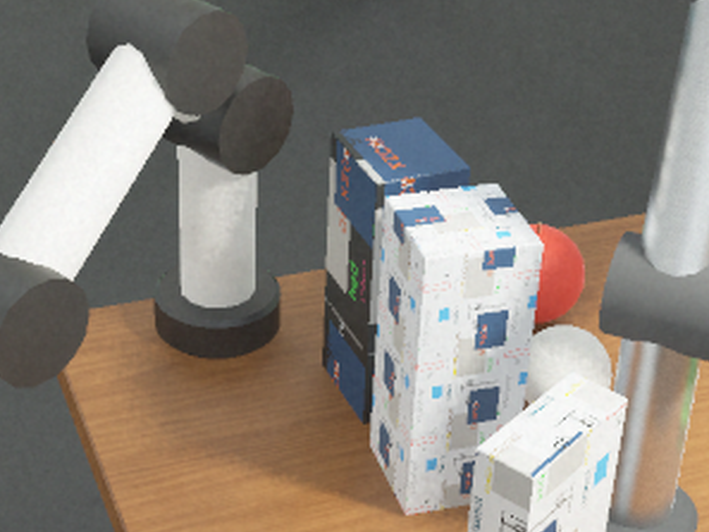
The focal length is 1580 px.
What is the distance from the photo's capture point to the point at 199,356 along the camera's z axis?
1.175 metres

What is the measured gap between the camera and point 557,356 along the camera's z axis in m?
1.098

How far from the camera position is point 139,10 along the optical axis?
102.4 centimetres

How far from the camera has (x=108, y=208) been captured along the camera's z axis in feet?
3.272

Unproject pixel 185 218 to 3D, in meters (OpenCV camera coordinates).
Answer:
(-0.123, -0.035, 1.145)

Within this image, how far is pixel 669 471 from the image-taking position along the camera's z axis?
3.180ft

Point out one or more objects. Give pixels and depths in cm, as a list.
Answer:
- box (449, 337): 97.2 cm

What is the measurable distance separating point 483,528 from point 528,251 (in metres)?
0.179

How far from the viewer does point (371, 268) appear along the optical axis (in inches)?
41.38

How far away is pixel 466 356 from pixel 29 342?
0.267 m

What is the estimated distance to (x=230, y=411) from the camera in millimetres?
1127

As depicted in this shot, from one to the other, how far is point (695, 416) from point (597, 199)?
1.812 m

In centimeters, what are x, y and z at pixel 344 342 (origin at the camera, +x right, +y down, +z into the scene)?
(-0.7, 5.4, 112.4)

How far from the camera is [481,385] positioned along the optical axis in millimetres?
1000
